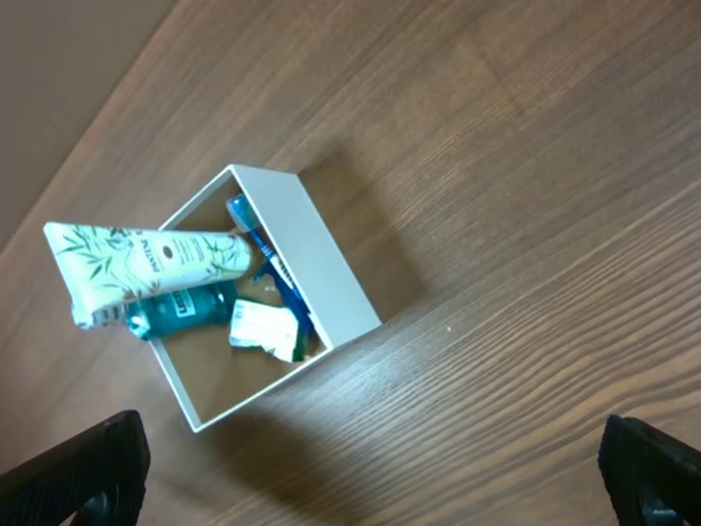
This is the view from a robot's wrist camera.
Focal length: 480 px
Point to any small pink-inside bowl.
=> I can't see the small pink-inside bowl here.
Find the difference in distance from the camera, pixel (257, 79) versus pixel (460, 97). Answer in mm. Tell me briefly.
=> My estimate is 99 mm.
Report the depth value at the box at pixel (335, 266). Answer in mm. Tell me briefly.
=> Roughly 463 mm from the viewpoint.
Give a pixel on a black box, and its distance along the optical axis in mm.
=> I can't tell, because I don't see any black box.
